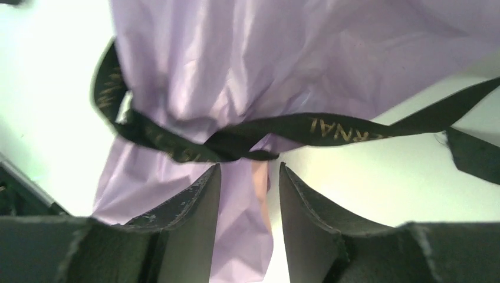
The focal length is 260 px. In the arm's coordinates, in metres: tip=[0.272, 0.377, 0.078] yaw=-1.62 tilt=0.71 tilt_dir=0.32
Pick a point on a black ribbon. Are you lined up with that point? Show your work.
Black ribbon: pixel (315, 129)
Where the gripper would land if lowered vertically: (261, 157)
Error right in the picture ~ 0.035 m
Error up in the picture ~ 0.022 m
Picture right, in the arm's axes = (cos(yaw), sin(yaw)) = (cos(-1.62), sin(-1.62)) = (-0.049, -0.999)
Picture up, in the arm's axes = (-sin(yaw), cos(yaw)) = (0.999, -0.049)
Move = error right * picture right + error up * picture up = 0.035 * (-0.049, -0.999) + 0.022 * (0.999, -0.049) = (0.020, -0.036) m
Target = tip + move = (0.272, 0.377) + (0.020, -0.036) = (0.292, 0.341) m
Distance to move = sqrt(0.020**2 + (-0.036)**2) = 0.041 m
Lined up (within 0.02 m)? 0.041 >= 0.02, so no
